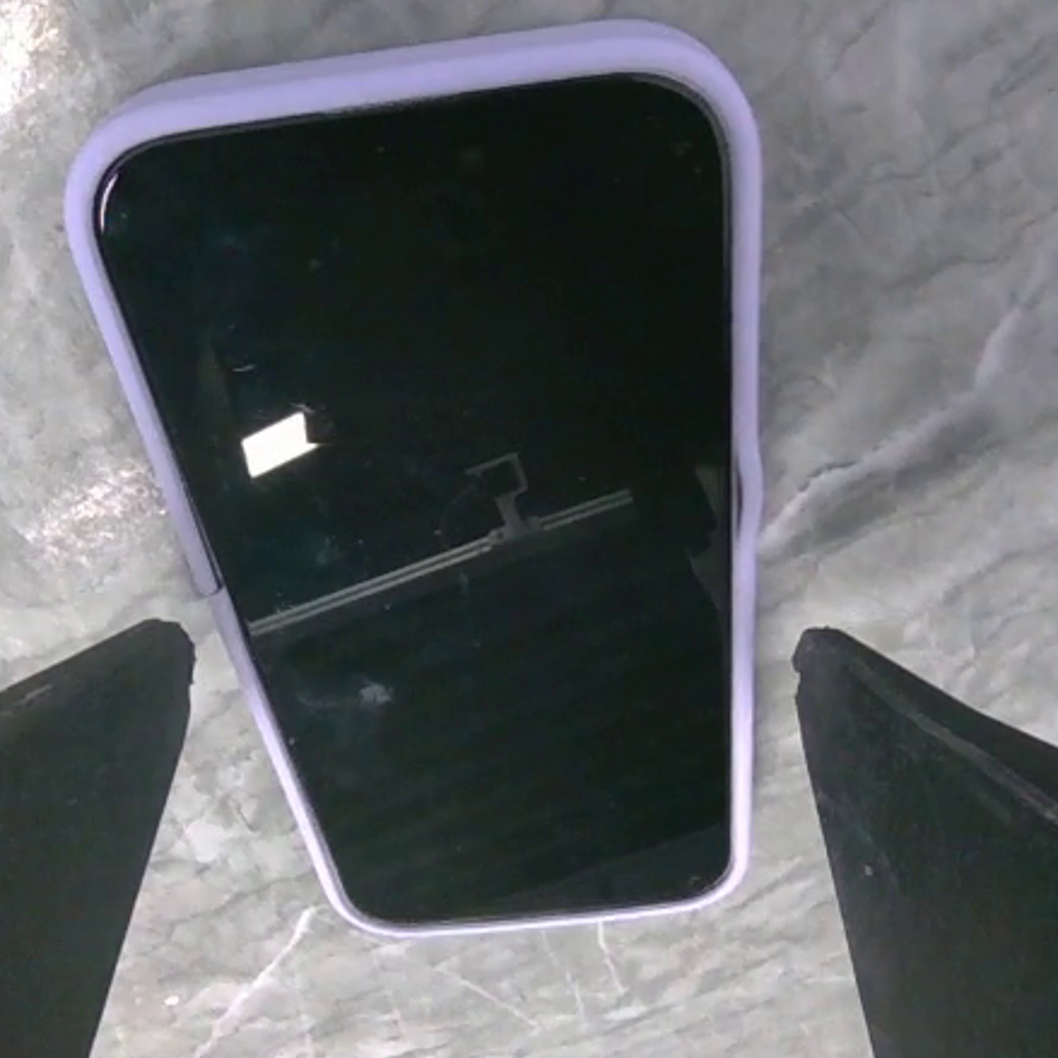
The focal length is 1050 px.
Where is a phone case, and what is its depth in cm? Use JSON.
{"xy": [603, 46], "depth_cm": 10.6}
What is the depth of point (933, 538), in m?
0.160
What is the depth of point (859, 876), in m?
0.120
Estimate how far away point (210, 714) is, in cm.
17.3
